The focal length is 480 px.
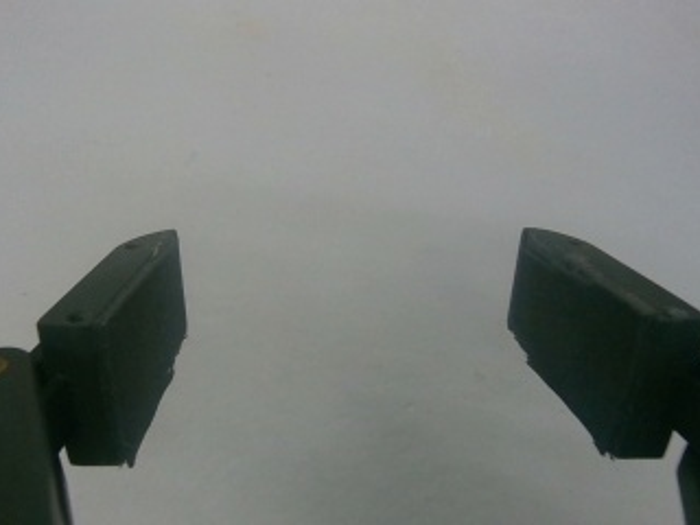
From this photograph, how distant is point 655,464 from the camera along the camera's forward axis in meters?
0.134

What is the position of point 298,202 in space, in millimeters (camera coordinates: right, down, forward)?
(-20, -23, 182)

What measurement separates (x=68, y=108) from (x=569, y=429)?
0.774ft

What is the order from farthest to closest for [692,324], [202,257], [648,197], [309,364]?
1. [648,197]
2. [202,257]
3. [309,364]
4. [692,324]

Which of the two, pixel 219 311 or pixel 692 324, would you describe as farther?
pixel 219 311

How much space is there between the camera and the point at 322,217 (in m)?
0.178

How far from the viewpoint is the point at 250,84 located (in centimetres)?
22.2

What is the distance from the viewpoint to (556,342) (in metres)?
0.090

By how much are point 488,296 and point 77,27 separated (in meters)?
0.253

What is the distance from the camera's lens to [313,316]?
155mm

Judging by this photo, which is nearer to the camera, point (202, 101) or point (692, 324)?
point (692, 324)

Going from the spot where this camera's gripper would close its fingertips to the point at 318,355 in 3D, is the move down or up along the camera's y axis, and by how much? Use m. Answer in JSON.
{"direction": "down", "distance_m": 0.022}

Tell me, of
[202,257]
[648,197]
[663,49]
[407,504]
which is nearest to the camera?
[407,504]

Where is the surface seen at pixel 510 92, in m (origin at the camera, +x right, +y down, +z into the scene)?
(0.073, -0.077, 0.221)

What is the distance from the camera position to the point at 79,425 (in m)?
0.067

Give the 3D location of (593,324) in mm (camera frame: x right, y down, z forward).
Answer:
(40, 10, 82)

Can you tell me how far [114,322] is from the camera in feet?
0.222

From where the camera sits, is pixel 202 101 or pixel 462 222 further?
pixel 202 101

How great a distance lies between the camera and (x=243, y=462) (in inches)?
5.07

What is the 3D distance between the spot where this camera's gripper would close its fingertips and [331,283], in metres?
0.050

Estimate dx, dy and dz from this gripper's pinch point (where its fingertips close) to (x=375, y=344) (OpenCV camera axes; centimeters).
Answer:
(0.7, 1.9, 3.7)

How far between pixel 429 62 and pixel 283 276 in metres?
0.139

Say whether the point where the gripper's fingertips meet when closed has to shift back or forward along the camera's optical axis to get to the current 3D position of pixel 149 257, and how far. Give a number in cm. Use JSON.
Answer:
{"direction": "back", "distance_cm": 2.8}

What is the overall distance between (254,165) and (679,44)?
216 mm

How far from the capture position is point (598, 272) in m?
0.084

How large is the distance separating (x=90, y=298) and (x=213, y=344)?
0.080 metres

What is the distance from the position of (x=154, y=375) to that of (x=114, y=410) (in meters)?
0.014
